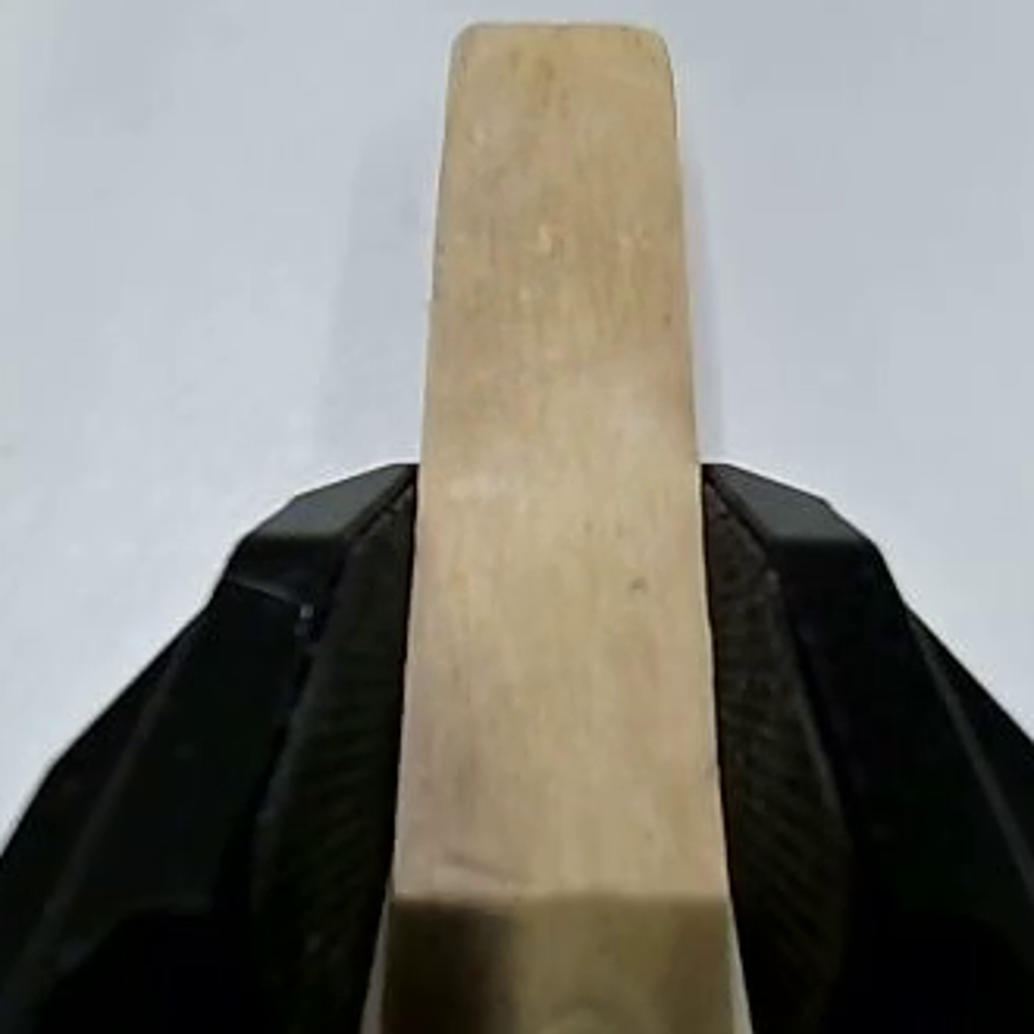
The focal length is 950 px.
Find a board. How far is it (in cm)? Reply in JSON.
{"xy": [559, 972], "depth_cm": 7.0}
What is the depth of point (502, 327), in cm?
9.6
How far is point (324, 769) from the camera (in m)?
0.065
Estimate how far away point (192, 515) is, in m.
0.096
